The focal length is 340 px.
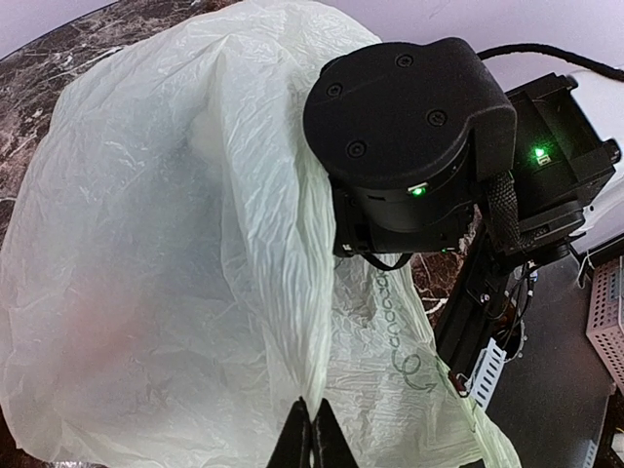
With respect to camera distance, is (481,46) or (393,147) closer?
(393,147)

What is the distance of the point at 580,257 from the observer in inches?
21.12

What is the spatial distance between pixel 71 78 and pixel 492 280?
633 millimetres

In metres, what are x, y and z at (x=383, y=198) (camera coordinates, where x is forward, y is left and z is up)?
(0.102, -0.025, 0.012)

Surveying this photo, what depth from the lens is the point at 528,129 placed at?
0.139 meters

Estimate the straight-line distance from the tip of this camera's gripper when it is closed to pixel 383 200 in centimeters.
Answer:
7.0

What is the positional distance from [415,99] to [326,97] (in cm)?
3.2

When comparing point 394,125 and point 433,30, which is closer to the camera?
point 394,125

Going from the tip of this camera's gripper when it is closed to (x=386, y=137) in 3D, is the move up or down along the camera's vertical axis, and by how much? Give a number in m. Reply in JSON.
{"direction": "up", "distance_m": 0.083}

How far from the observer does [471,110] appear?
0.280 feet

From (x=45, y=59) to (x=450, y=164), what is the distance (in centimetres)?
53.2

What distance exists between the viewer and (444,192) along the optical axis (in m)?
0.109

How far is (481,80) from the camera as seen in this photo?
8.6cm

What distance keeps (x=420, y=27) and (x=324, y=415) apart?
59.9cm

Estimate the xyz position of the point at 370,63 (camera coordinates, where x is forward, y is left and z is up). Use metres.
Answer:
(0.107, -0.024, 0.061)

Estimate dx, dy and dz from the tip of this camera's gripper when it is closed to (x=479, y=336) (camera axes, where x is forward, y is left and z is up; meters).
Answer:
(0.281, -0.222, -0.075)

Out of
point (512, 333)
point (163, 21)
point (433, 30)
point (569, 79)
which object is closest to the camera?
point (569, 79)

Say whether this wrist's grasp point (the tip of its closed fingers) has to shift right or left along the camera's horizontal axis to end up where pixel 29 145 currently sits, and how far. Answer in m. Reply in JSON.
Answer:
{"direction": "left", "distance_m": 0.317}

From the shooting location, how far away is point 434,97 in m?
0.092

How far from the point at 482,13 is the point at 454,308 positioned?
0.454 m

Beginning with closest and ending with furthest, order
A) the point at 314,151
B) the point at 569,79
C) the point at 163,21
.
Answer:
the point at 314,151 → the point at 569,79 → the point at 163,21

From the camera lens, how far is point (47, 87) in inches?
12.60

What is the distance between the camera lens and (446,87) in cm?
9.2

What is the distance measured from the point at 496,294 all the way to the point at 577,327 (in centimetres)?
26.3

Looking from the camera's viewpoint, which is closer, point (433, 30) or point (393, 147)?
point (393, 147)

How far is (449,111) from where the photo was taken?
3.50 inches

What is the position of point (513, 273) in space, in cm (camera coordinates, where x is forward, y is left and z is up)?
(43.1, -31.4, -5.7)
